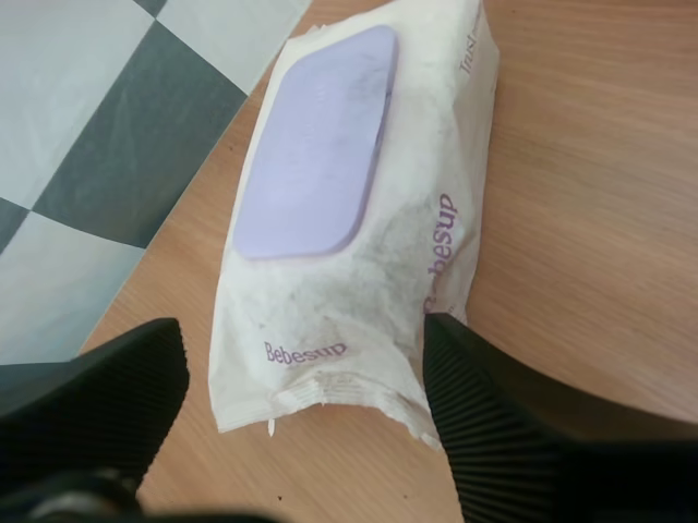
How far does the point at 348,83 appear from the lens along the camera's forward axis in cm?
17.6

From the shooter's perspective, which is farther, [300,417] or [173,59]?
[173,59]

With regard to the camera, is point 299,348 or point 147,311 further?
point 147,311

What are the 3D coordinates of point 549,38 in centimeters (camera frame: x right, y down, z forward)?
(10.6, -12.2, 23.1)

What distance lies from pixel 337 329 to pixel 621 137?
161mm

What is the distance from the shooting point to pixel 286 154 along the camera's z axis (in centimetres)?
18.1

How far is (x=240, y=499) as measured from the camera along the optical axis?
22.8 centimetres

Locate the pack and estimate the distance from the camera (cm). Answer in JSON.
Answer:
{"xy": [328, 327], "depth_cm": 15.1}

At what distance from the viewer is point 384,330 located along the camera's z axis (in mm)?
143

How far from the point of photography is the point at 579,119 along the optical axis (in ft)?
0.69

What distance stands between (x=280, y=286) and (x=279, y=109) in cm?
8.7

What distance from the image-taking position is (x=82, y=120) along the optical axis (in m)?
0.28

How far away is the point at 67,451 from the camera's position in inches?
2.88

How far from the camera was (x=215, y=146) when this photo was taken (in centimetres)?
34.4

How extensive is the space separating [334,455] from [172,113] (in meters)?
0.27

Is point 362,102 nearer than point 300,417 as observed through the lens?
Yes

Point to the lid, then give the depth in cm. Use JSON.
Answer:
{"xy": [315, 146], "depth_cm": 17.4}

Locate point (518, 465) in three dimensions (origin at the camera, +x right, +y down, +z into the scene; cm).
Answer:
(2.5, 3.2, 6.5)
